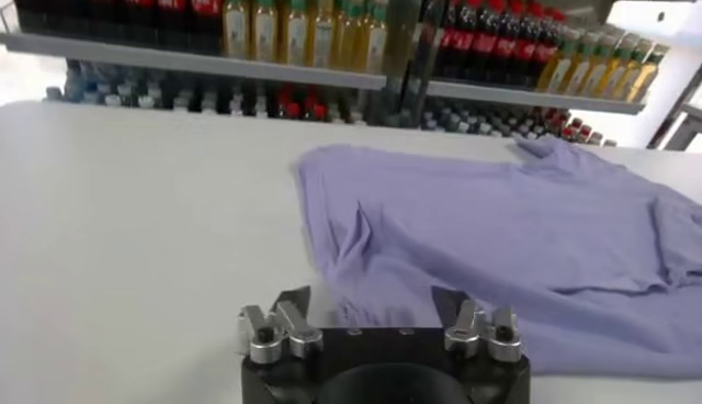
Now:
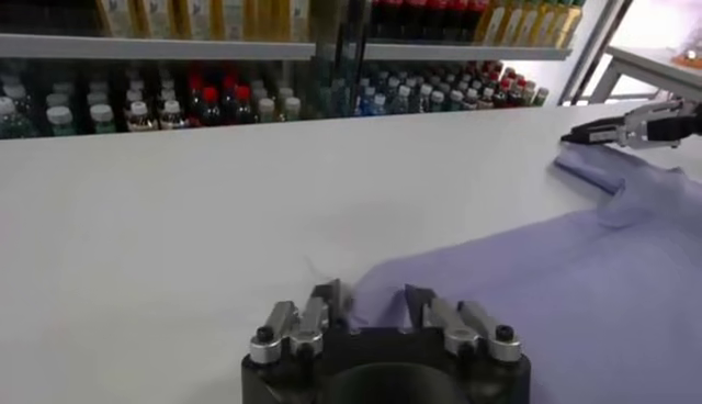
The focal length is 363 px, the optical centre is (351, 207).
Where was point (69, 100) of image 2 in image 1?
[188, 103]
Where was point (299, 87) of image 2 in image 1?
[369, 114]
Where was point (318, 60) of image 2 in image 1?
[387, 92]
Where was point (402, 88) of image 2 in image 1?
[461, 124]
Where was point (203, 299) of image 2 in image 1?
[265, 212]
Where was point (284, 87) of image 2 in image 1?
[355, 111]
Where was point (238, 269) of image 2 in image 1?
[290, 202]
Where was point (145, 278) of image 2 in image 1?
[233, 195]
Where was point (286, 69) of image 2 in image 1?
[361, 98]
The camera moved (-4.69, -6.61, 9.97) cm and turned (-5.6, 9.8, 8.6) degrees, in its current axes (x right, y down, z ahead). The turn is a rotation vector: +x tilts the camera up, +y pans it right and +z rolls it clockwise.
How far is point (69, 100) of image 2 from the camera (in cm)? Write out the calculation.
Match in image 1: (188, 103)
Lens distortion: small
With the camera's turn undone = (188, 103) rotated by (5.6, -9.8, -8.6) degrees = (80, 85)
Shift in y = 85 - 100 = -15 px
Pixels from centre = 85 - 207 = -122 px
Depth = (focal length * move down - pixels from centre * move ahead) / shift = (363 * (-6.61) - (-122) * 9.97) / (-15) = (-2399.43 - (-1216.34)) / (-15) = -1183.09 / (-15) = 78.9 cm
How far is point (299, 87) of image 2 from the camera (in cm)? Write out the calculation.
Match in image 1: (369, 114)
Lens distortion: small
With the camera's turn undone = (369, 114) rotated by (5.6, -9.8, -8.6) degrees = (289, 77)
Shift in x = 289 - 299 = -10 px
Pixels from centre = 289 - 351 = -62 px
Depth = (focal length * move right - pixels from centre * move ahead) / shift = (363 * (-4.69) - (-62) * 9.97) / (-10) = (-1702.47 - (-618.14)) / (-10) = -1084.33 / (-10) = 108.4 cm
